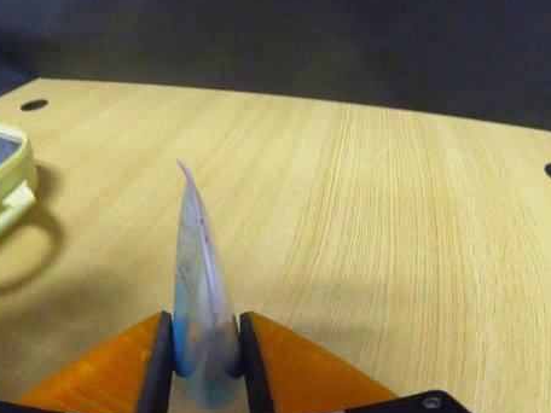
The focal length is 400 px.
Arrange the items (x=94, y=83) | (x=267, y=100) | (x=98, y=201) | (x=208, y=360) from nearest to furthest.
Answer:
1. (x=208, y=360)
2. (x=98, y=201)
3. (x=267, y=100)
4. (x=94, y=83)

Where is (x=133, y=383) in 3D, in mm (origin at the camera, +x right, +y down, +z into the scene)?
(-37, 60, 97)

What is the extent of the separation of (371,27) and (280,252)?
0.350 metres

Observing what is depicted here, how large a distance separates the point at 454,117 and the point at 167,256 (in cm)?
46.5

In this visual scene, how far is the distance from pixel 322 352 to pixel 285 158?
34.5cm

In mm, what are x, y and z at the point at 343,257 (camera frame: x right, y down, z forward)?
(60, 51, 328)

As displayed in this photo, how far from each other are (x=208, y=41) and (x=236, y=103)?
11.6 cm

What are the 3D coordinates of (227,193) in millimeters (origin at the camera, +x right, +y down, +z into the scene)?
(-49, -14, 395)

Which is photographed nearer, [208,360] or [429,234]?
[208,360]

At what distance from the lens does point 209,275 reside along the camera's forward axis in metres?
0.124

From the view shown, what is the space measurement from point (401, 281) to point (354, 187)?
13.9 cm

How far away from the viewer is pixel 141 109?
0.547m

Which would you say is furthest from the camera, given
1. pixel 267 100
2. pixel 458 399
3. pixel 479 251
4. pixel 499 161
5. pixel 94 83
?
pixel 94 83

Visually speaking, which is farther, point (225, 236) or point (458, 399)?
point (225, 236)

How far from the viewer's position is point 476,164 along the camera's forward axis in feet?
1.434

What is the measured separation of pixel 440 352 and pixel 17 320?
32.3 centimetres

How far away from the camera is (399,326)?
0.889 feet

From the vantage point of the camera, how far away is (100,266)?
306 mm

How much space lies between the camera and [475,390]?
21.9 centimetres

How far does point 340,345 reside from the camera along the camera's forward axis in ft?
0.853

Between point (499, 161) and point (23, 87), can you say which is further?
point (23, 87)

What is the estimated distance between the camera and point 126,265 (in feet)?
1.019

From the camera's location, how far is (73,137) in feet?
1.583
